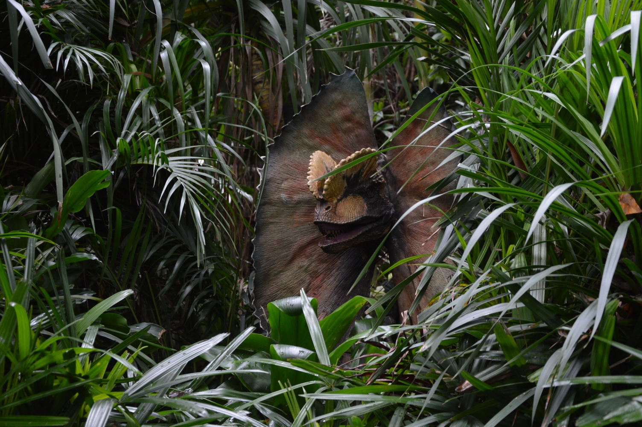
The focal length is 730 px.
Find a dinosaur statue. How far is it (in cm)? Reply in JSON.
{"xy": [346, 200], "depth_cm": 260.9}
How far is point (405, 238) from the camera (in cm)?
266.2
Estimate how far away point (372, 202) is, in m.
2.647
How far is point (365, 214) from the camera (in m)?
2.603
